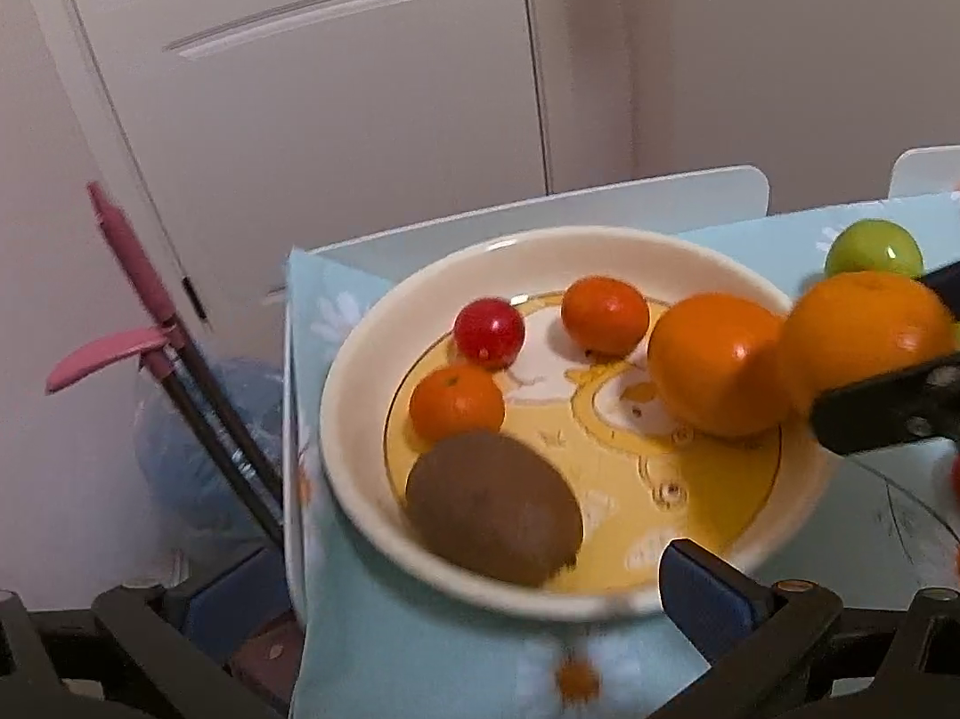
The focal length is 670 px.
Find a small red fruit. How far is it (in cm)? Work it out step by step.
Position in the image: (487, 332)
Edge pixels: (458, 316), (521, 347)
Size in pixels = sqrt((521 - 458)^2 + (347 - 316)^2) = 70 px
Actual size ≈ 3.0 cm
Distance = focal length * actual size / size in pixels = 670 * 3.0 / 70 = 28.7 cm
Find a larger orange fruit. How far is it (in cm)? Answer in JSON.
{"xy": [715, 375], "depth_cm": 22.0}
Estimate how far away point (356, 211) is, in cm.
125.2
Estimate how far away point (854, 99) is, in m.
0.574
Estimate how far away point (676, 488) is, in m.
0.240
